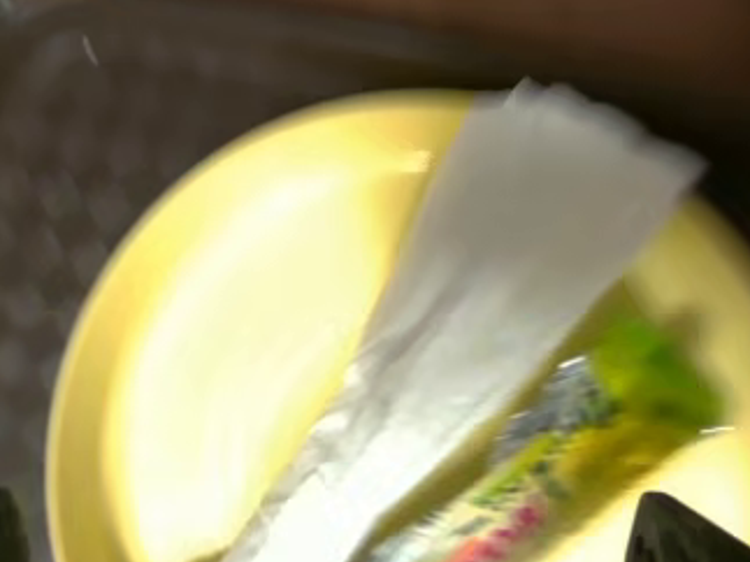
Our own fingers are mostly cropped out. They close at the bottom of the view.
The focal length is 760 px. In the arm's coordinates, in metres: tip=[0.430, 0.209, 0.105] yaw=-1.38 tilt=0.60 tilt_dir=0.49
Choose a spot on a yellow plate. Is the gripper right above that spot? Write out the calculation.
Yellow plate: pixel (244, 275)
Where the gripper would land: (384, 486)
Offset right in the picture ≈ -0.040 m
Offset up in the picture ≈ 0.052 m
Picture right, in the arm's axes = (cos(yaw), sin(yaw)) = (cos(-1.38), sin(-1.38)) = (0.190, -0.982)
Picture up, in the arm's axes = (-sin(yaw), cos(yaw)) = (0.982, 0.190)
Move = offset right × picture right + offset up × picture up = -0.040 × (0.190, -0.982) + 0.052 × (0.982, 0.190) = (0.043, 0.049) m
New position = tip + move = (0.430, 0.209) + (0.043, 0.049) = (0.473, 0.258) m
Length of the move = √(0.043² + 0.049²) = 0.065 m
Lined up (within 0.02 m)? 0.065 ≥ 0.02, so no
